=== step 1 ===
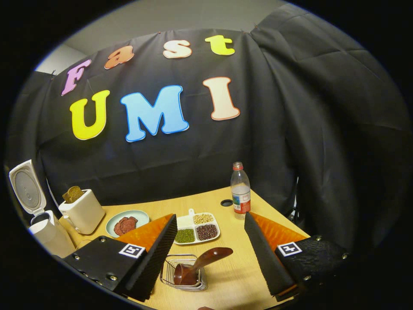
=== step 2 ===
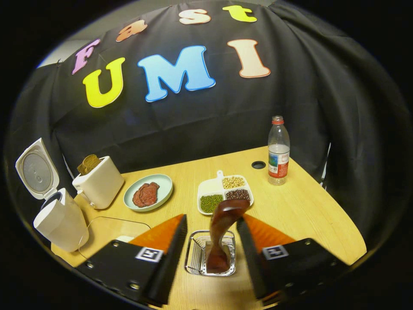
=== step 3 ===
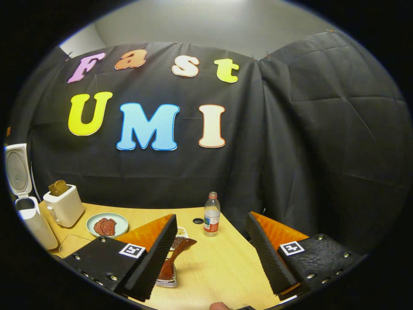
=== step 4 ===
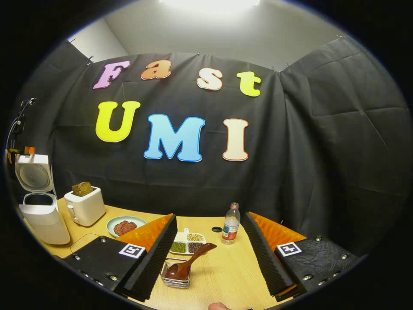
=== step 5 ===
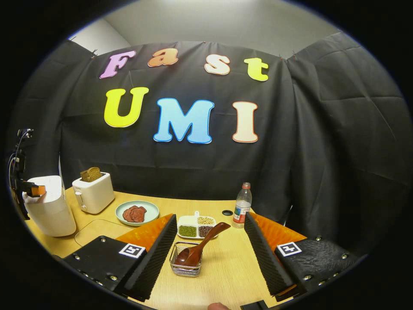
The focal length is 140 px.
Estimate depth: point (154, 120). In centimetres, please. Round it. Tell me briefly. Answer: Depth: 80 cm.
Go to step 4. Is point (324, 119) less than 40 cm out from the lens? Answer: no
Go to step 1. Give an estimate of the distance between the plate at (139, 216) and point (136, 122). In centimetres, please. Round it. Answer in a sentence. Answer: That's roughly 54 cm.
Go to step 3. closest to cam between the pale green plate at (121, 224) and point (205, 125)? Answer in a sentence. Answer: The pale green plate at (121, 224) is nearer the lens.
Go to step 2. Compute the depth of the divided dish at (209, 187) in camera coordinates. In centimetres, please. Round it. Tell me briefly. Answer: Close to 45 cm.
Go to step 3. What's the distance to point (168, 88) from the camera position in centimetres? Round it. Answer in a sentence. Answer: Point (168, 88) sits about 75 cm away.
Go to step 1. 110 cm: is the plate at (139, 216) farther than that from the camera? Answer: no
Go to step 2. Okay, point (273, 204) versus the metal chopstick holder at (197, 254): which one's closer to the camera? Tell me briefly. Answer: The metal chopstick holder at (197, 254), it seems.
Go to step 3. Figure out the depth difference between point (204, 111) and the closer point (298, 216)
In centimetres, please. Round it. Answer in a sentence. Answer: Point (204, 111) is 27 cm farther back.
